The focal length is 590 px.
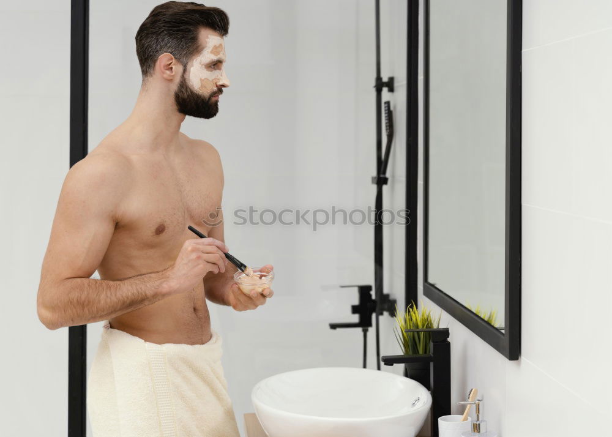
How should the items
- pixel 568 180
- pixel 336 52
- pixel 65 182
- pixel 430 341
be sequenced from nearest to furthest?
pixel 568 180
pixel 65 182
pixel 430 341
pixel 336 52

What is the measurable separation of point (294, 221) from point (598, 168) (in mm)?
1093

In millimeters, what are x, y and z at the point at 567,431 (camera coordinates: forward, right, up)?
(1041, 462, -377)

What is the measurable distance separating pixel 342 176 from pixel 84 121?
0.82 m

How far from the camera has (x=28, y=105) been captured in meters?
1.79

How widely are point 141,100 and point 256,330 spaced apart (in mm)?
818

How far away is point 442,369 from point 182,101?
93 centimetres

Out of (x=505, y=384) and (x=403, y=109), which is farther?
(x=403, y=109)

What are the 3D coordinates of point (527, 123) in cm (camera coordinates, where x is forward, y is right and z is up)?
(118, 44, 19)

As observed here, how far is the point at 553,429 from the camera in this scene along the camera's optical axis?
1085mm

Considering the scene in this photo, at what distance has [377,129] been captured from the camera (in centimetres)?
194

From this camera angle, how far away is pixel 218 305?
187 cm

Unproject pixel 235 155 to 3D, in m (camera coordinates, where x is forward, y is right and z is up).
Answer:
(1.87, -0.22, 0.20)

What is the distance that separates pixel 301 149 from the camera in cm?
189

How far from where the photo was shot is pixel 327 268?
192 cm

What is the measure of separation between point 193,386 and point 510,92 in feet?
3.19

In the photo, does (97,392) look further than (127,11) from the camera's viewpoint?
No

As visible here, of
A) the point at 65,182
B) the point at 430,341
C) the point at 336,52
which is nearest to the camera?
the point at 65,182

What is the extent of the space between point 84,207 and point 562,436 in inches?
40.9

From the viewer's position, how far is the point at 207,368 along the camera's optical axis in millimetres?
1439

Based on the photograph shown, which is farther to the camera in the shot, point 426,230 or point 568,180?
point 426,230

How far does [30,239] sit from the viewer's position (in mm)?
1820

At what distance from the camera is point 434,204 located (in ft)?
5.75
